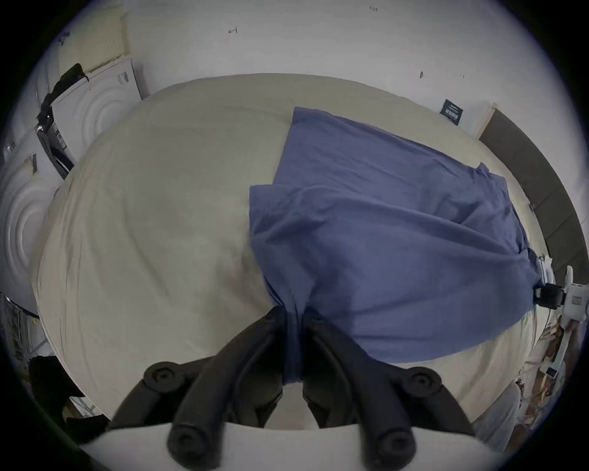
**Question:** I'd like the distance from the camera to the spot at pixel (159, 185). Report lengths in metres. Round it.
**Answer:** Roughly 0.16 metres

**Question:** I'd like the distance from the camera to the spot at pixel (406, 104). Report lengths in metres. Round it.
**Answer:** Roughly 0.49 metres

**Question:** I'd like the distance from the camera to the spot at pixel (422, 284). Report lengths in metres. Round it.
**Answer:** Roughly 0.14 metres

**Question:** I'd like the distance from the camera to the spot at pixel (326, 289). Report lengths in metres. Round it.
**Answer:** Roughly 0.14 metres

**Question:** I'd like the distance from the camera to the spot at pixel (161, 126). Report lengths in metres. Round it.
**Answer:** Roughly 0.25 metres

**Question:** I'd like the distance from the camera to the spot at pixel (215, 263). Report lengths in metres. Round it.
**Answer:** Roughly 0.13 metres

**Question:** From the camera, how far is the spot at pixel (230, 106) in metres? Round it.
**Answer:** Roughly 0.28 metres

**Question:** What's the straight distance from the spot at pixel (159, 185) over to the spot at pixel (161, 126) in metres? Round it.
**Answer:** Roughly 0.23 metres

